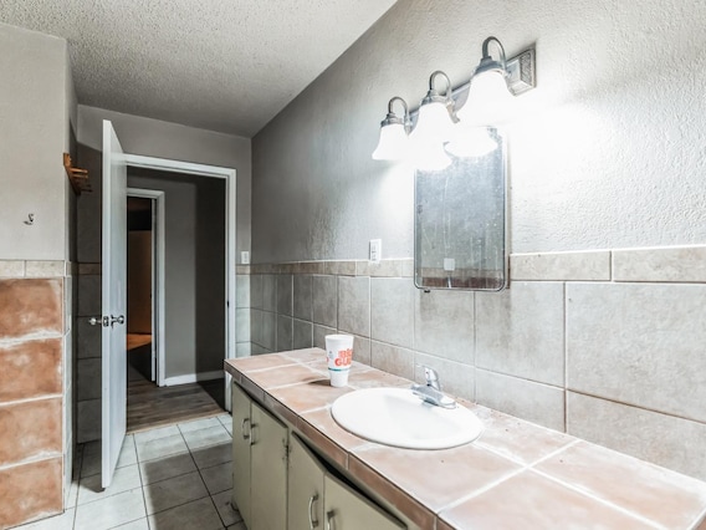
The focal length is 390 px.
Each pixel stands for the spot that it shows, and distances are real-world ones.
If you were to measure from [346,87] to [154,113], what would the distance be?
1.59 meters

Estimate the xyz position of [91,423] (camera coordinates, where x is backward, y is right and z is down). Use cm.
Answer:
(-257, -175, 106)

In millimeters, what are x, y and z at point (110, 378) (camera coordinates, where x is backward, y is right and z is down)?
(-1975, -1251, 585)

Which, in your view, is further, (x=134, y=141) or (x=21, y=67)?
(x=134, y=141)

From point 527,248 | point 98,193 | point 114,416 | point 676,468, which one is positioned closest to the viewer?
point 676,468

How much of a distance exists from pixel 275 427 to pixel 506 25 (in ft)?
4.85

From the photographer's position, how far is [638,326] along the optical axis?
89 cm

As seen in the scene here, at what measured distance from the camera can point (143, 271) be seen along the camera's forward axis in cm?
629

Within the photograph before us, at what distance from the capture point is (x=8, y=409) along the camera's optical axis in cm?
174

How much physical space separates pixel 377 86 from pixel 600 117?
102cm

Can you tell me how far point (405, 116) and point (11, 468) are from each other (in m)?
2.34

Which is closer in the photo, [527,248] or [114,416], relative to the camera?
[527,248]

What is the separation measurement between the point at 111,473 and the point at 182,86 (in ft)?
7.24

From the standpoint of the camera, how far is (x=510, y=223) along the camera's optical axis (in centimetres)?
117

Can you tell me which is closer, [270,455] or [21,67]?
[270,455]

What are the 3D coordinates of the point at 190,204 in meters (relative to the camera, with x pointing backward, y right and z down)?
(-3.99, -1.68, -0.62)

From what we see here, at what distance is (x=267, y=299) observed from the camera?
2830 mm

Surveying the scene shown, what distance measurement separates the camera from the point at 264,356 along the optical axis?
181 cm

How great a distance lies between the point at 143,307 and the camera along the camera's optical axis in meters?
6.29

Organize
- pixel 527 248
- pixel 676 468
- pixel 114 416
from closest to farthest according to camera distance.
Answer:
pixel 676 468 < pixel 527 248 < pixel 114 416

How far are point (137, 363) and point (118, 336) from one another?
279 cm

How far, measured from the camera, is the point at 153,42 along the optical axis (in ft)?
6.19

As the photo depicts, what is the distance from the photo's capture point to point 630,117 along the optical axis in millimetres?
913
